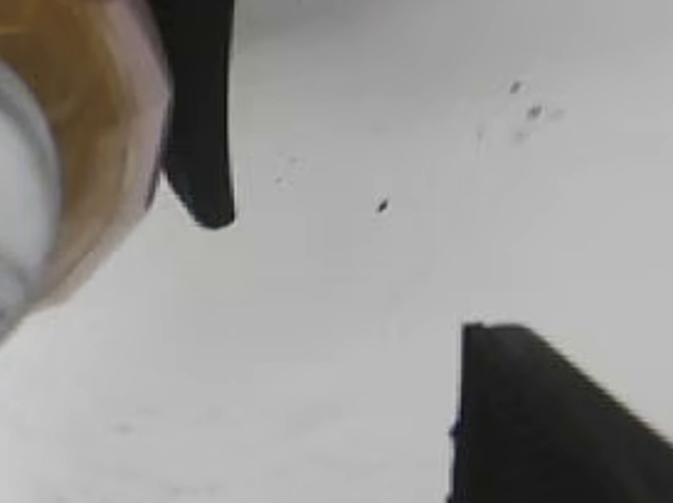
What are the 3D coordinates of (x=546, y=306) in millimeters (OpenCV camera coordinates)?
(61, 16, 370)

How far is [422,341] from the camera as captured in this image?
36.2cm

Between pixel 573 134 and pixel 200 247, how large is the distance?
11.1 centimetres

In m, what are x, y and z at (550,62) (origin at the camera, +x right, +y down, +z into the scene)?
(0.060, -0.053, 0.348)

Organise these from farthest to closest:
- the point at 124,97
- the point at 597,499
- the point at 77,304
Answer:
the point at 77,304
the point at 124,97
the point at 597,499

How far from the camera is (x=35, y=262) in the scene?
10.4 cm

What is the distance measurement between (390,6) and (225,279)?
0.089 m

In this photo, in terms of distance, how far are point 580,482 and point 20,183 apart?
5.1 centimetres

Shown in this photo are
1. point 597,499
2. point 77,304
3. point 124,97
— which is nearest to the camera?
point 597,499

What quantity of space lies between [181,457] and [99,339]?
0.044 m

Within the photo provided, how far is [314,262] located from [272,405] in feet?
0.145

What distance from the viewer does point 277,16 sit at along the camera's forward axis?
0.324 meters

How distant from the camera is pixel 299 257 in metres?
0.345

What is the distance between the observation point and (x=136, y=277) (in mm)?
334

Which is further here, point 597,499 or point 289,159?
point 289,159

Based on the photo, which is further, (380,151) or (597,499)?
(380,151)

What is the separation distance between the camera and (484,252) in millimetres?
360

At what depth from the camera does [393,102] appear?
34.0cm

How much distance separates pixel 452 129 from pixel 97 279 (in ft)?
0.355

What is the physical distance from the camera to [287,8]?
0.324 metres

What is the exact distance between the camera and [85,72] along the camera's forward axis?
0.142 metres

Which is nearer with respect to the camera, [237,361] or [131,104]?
[131,104]

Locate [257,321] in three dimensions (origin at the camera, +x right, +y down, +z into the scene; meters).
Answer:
(-0.023, 0.020, 0.347)
